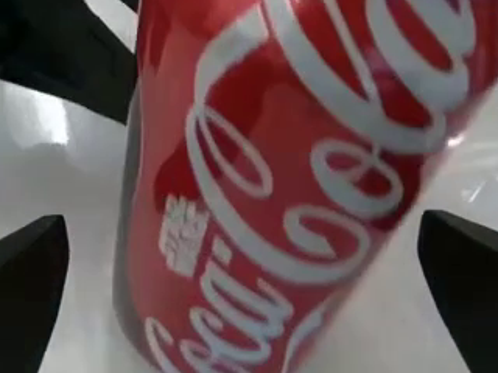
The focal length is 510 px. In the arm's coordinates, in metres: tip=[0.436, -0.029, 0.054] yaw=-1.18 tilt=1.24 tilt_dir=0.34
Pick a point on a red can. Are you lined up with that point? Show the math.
Red can: at (326, 34)
Spot straight below the gripper: (246, 244)
Error right in the image ~ 0.000 m
Error up in the image ~ -0.006 m, after correcting for the viewing angle (in raw pixels, the point is above the landing spot)
Image right, in the arm's axes = (cos(yaw), sin(yaw)) = (cos(-1.18), sin(-1.18)) = (0.381, -0.925)
Image up, in the arm's axes = (-sin(yaw), cos(yaw)) = (0.925, 0.381)
Move = error right * image right + error up * image up = 0.000 * (0.381, -0.925) + (-0.006) * (0.925, 0.381) = (-0.006, -0.002) m
New position = tip + move = (0.436, -0.029) + (-0.006, -0.002) = (0.430, -0.031) m
Distance to move = sqrt((-0.006)**2 + (-0.002)**2) = 0.006 m
Lined up (within 0.02 m)? 0.006 < 0.02, so yes
